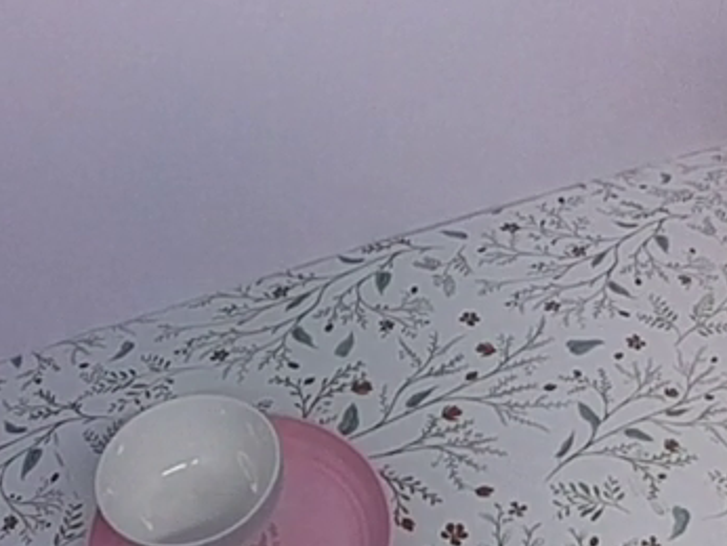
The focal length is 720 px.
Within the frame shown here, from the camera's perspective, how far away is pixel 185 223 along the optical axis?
610 millimetres

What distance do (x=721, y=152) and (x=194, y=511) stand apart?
0.738 metres

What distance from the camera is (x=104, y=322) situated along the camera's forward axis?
0.629m

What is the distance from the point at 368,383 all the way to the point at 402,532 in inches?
5.45

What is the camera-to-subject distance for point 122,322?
63.5 cm

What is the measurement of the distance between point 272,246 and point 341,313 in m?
0.096

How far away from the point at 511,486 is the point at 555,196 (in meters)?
0.379

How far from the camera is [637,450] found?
1.558 feet

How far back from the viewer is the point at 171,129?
55.9 centimetres

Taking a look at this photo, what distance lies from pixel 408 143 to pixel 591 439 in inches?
12.44

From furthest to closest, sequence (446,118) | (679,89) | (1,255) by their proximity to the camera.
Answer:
(679,89) → (446,118) → (1,255)

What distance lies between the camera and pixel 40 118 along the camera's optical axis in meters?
0.510

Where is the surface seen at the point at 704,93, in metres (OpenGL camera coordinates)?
(0.405, 0.215, -0.770)

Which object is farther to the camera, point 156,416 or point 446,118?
point 446,118

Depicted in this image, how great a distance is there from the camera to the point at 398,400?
0.535 meters

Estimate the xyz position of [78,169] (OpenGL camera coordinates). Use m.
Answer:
(-0.229, 0.086, -0.545)

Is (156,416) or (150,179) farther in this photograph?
(150,179)

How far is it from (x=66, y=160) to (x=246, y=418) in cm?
26.4

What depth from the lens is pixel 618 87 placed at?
715mm

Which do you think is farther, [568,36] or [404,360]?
[568,36]

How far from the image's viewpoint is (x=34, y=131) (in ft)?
1.680

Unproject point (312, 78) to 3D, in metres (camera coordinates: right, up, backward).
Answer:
(-0.042, 0.162, -0.583)

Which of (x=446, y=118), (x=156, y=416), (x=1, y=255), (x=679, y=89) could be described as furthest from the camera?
(x=679, y=89)
